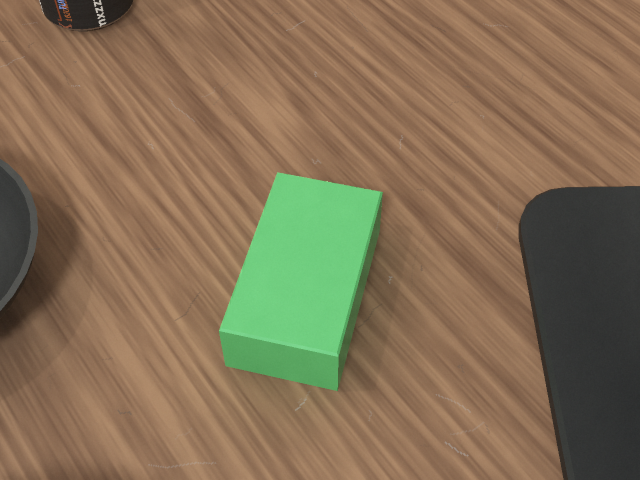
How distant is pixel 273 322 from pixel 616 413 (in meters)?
0.140

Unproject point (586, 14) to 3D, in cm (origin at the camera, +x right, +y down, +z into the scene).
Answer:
(15.4, -13.0, 50.8)

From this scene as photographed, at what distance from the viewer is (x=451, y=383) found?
0.367 meters

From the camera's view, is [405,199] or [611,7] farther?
[611,7]

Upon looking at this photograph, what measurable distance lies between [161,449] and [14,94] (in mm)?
225

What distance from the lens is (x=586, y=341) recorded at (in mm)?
367

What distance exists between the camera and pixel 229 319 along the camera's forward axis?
0.350 metres

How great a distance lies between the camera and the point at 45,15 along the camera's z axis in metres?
0.500

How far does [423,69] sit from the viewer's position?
1.577 ft

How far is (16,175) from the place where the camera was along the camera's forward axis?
0.389m

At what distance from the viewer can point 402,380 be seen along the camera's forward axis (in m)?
0.368

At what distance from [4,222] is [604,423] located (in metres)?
0.272

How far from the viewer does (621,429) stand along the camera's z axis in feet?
1.126

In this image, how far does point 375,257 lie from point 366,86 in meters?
0.113

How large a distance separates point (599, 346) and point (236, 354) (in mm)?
150

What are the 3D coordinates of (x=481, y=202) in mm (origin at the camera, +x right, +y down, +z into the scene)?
(78, -18, 425)

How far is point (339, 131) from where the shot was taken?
453 mm

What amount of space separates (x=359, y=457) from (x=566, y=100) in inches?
9.04

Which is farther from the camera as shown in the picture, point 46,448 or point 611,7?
point 611,7

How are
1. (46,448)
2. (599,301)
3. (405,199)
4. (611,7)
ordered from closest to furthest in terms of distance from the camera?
1. (46,448)
2. (599,301)
3. (405,199)
4. (611,7)

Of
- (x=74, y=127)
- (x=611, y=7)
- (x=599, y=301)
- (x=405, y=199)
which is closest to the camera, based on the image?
(x=599, y=301)

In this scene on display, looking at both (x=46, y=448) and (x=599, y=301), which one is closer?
(x=46, y=448)

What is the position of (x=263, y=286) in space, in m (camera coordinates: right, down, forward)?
(-0.023, 0.019, 0.359)
